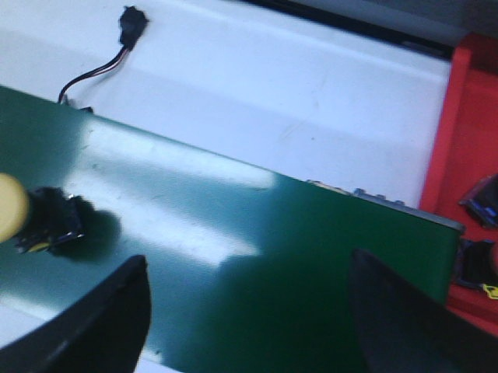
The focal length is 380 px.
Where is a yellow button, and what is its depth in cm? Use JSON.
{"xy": [14, 200], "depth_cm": 17.1}
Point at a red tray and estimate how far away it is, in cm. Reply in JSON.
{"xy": [465, 145], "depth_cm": 35.0}
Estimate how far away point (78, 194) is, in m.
0.273
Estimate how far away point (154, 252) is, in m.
0.264
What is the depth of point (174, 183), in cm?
27.4
